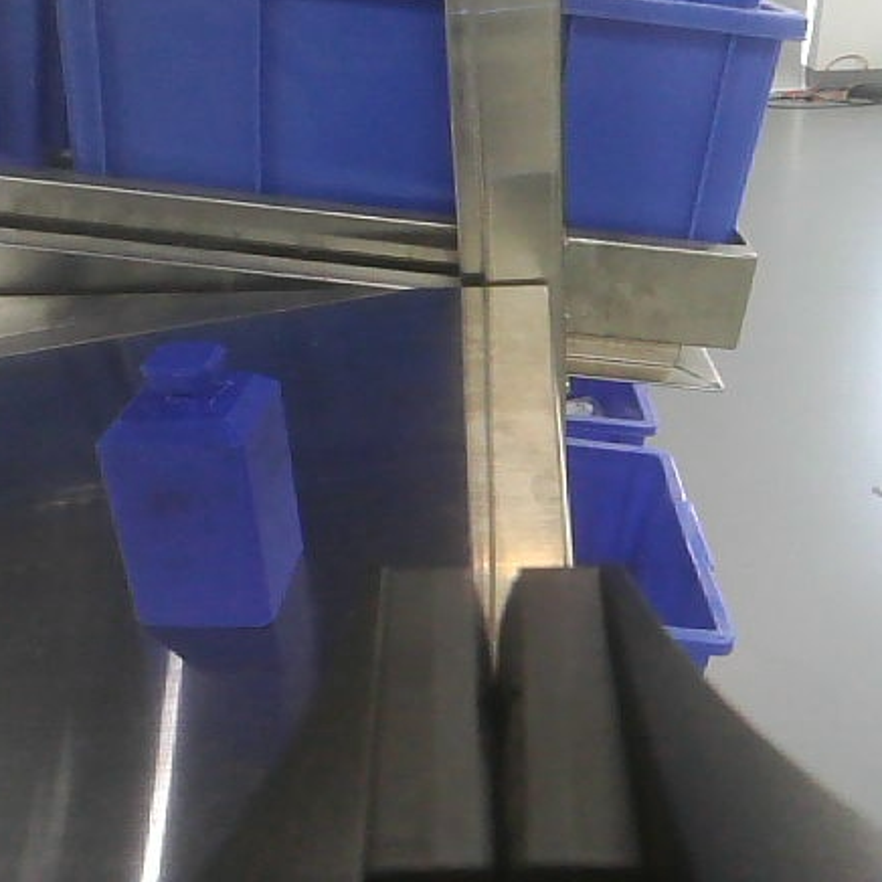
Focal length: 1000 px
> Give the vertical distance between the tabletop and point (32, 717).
About 0.0 cm.
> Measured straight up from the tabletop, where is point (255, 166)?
About 6.0 cm.
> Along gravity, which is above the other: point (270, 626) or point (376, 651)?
Point (376, 651).
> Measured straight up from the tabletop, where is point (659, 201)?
About 3.2 cm.
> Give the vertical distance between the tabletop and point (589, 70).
About 11.6 cm.
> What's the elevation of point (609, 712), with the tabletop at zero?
About 14.4 cm.
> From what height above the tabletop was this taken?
About 21.1 cm.
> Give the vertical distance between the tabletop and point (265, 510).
About 4.0 cm.
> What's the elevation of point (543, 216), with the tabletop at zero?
About 4.5 cm.
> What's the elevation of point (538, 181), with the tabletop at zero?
About 6.6 cm.
